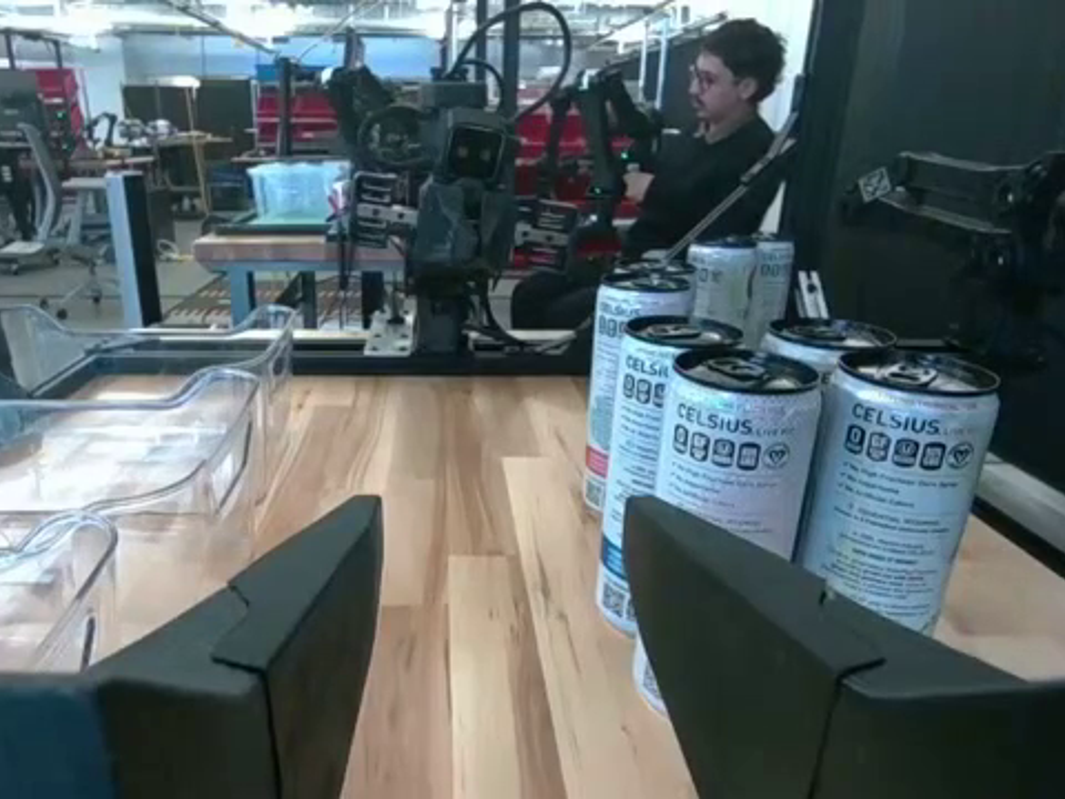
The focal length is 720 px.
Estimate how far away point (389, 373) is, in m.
0.766
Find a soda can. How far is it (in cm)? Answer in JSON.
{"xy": [637, 291], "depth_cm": 42.6}
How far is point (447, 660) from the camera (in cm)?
35.1
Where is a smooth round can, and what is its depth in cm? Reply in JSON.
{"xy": [742, 396], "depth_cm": 25.3}
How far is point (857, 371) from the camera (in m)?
0.272
